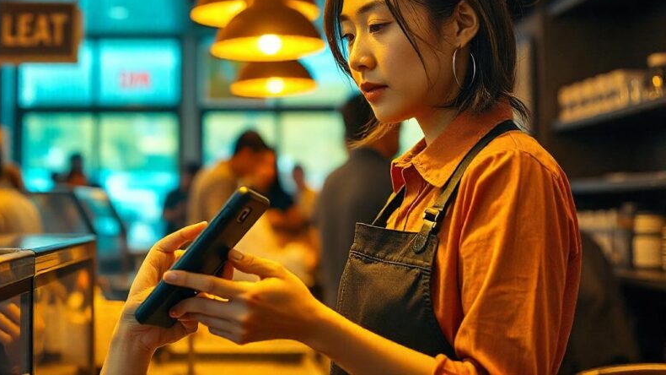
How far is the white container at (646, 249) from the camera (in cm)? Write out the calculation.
Edges: (647, 234), (647, 269)
Actual size ≈ 15.5 cm
Apparent size = 269 - 234 = 35 px
Focal length ≈ 830 px
Distance from the camera = focal length * actual size / apparent size = 830 * 15.5 / 35 = 367.6 cm
